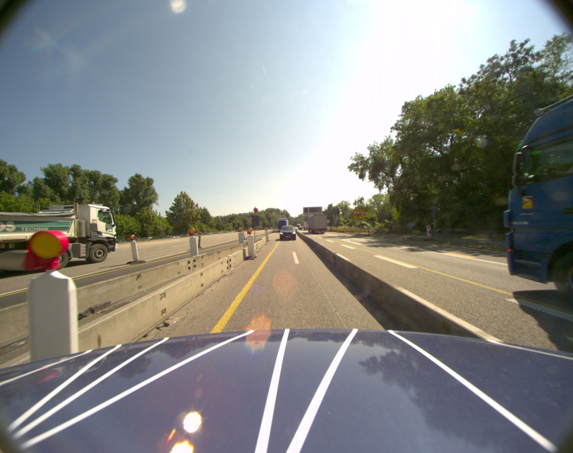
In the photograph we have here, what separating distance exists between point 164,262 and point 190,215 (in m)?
47.0

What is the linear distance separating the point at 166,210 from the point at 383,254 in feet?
186

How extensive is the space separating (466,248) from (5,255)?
2216 centimetres

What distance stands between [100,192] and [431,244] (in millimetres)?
88218

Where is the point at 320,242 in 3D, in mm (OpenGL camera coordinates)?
(3314, -1363, -20126)

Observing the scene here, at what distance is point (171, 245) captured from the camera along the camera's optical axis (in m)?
23.8

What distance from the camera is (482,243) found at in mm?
13141

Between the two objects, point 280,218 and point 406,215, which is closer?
point 406,215

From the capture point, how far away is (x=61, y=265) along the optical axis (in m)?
9.52

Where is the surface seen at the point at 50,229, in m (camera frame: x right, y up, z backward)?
(-10.78, -0.03, -9.16)

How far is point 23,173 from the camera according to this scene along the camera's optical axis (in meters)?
64.9

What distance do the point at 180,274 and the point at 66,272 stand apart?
24.8 feet

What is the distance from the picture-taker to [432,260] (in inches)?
354

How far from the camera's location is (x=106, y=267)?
10.6m

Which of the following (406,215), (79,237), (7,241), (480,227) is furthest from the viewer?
(406,215)

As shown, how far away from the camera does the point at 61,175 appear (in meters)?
52.9

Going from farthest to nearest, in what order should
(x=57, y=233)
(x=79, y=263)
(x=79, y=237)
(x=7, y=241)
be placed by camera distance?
(x=79, y=263), (x=79, y=237), (x=57, y=233), (x=7, y=241)

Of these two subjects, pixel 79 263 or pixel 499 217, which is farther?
pixel 499 217

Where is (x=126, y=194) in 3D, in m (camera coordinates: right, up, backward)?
(-60.72, 12.96, -75.82)

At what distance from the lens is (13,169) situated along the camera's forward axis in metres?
64.1

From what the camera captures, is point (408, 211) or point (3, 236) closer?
point (3, 236)

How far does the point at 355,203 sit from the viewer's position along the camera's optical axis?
5781cm

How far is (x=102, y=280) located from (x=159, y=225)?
42474 mm
